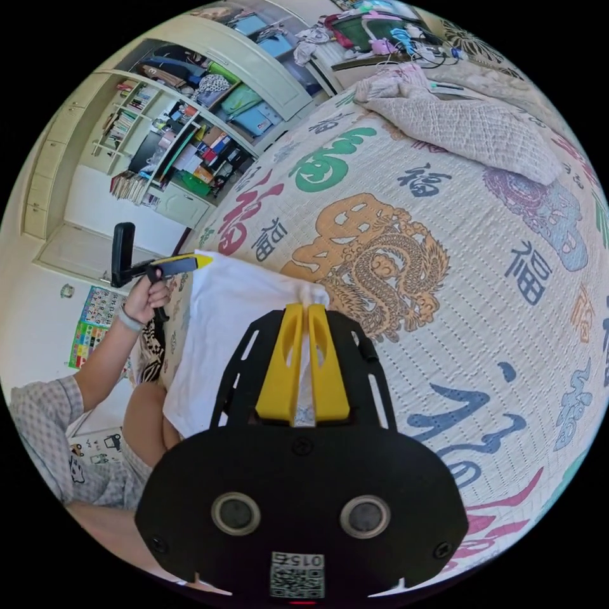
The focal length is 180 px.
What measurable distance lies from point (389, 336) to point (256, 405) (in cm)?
11.4

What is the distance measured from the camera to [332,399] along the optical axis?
0.206 feet

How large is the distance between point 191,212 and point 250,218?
179.2 cm

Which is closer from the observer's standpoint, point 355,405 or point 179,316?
point 355,405

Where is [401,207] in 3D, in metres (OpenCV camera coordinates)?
(0.100, -0.102, 0.149)

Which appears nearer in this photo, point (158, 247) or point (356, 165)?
point (356, 165)

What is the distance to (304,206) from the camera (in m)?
0.226

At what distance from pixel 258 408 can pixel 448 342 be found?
0.133m

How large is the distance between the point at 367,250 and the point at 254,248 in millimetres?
179

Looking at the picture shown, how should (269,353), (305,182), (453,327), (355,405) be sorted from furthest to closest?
(305,182), (453,327), (269,353), (355,405)

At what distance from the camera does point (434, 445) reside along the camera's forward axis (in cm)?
8.8

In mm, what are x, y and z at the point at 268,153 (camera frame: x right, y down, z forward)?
(-92, -415, 369)

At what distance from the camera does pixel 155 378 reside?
46.6cm

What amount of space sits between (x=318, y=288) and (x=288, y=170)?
0.845ft

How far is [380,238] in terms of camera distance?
156 mm

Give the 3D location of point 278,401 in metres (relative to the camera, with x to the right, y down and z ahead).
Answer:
(-0.009, 0.035, 0.062)

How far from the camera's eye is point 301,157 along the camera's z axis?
0.854 feet

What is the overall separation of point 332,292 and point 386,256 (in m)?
0.061

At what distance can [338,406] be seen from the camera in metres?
0.060

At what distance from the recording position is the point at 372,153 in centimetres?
18.3

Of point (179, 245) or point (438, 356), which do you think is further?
point (179, 245)

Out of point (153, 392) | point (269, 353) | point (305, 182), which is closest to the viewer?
point (269, 353)

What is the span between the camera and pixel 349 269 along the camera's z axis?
0.550 ft
